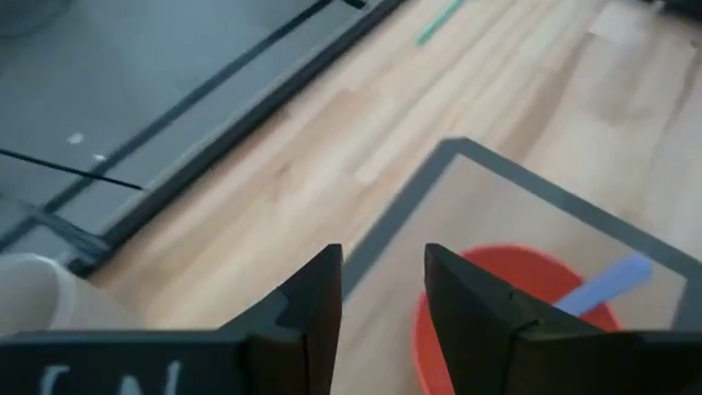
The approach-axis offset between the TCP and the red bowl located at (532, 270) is 16 centimeters.
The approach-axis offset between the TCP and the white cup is 10 centimeters.
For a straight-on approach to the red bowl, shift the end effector 14 centimeters right and 10 centimeters down.
